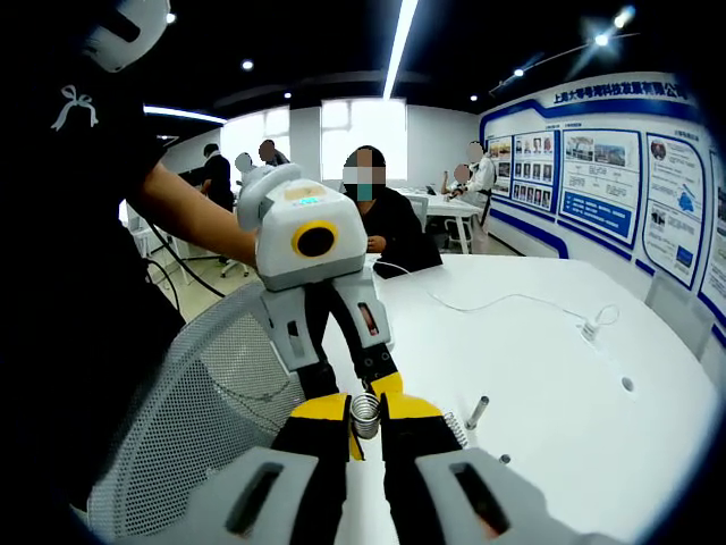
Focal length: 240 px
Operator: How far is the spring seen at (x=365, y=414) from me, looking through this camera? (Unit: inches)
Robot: 4.3 inches.
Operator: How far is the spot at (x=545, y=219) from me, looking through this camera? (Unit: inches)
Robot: 94.8 inches.
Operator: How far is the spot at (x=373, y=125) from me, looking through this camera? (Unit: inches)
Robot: 152.6 inches.
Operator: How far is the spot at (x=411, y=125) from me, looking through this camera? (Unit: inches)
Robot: 151.5 inches.
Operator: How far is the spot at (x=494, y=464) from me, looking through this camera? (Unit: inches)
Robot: 1.7 inches.
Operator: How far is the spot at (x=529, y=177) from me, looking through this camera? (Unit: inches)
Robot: 102.2 inches.
